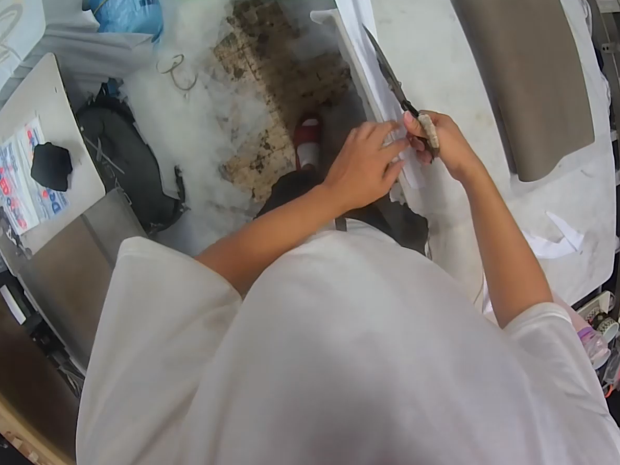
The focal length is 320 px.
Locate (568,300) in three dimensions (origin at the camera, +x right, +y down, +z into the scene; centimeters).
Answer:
(68.0, 19.2, 64.6)

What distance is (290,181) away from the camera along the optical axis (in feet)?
3.417

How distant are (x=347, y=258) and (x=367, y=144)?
170 mm

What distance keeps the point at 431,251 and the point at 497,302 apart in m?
0.227

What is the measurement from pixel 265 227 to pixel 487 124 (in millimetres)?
428

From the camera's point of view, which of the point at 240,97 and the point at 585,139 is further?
the point at 240,97

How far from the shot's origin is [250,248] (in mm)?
399

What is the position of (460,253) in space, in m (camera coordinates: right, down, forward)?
(0.292, 0.043, 0.585)

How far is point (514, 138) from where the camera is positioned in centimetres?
47.5

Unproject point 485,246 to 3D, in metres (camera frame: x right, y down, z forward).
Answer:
(0.230, 0.020, 0.383)

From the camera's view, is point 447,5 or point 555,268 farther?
point 555,268

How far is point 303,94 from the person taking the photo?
4.008ft

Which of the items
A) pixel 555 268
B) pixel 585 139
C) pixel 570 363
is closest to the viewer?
pixel 570 363

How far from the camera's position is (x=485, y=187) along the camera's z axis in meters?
0.383

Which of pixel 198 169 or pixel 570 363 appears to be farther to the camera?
pixel 198 169

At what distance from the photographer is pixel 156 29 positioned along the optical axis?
1013mm

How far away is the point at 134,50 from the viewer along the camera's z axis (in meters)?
0.810

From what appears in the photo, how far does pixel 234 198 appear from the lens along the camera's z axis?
1372 millimetres

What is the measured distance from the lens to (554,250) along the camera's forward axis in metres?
0.590

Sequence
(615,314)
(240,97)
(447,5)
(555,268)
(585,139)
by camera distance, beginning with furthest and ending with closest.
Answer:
(240,97) → (615,314) → (555,268) → (585,139) → (447,5)

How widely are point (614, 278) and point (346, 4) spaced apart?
109.5 cm

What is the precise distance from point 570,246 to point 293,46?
1179mm

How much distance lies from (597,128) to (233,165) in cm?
128.6
